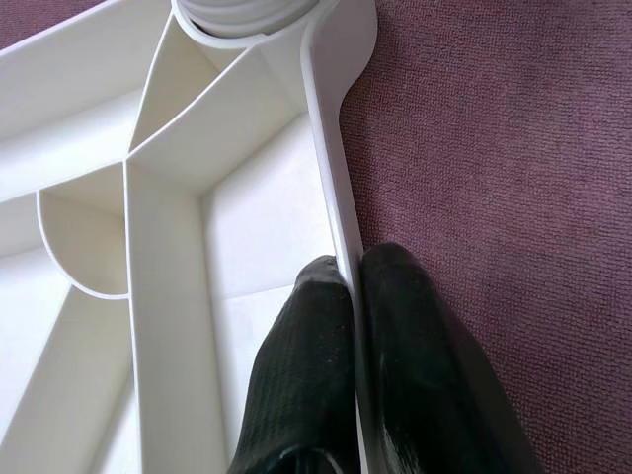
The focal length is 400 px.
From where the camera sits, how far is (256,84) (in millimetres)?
117

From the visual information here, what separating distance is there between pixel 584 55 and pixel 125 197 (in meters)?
0.13

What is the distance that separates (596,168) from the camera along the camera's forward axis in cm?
9.8

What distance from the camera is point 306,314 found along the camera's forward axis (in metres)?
0.07

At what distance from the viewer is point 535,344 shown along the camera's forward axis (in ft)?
0.31

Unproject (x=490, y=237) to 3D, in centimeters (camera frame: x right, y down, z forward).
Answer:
(4.4, 0.1, 10.3)

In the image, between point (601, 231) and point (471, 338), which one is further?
point (601, 231)

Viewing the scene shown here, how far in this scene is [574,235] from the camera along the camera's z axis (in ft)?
0.32

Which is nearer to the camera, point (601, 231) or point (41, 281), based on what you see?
point (601, 231)

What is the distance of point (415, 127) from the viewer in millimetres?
116

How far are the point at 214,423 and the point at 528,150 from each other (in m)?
0.12

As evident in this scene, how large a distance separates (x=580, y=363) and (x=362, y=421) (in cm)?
5.4

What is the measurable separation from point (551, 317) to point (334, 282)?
5.5 cm

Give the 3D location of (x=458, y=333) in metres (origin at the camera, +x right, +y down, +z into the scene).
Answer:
(0.022, 0.016, 0.064)

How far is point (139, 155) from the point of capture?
125mm

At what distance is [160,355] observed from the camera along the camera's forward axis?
117 mm

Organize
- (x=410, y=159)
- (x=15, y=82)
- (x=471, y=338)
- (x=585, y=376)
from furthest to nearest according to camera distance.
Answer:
1. (x=15, y=82)
2. (x=410, y=159)
3. (x=585, y=376)
4. (x=471, y=338)

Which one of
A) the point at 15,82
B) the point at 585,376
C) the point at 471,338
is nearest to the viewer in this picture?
the point at 471,338

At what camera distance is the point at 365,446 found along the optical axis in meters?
0.07

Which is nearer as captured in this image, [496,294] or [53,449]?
[496,294]

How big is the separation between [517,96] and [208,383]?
0.403ft

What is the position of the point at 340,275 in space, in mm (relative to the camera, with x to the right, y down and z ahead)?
(4, 9, 85)
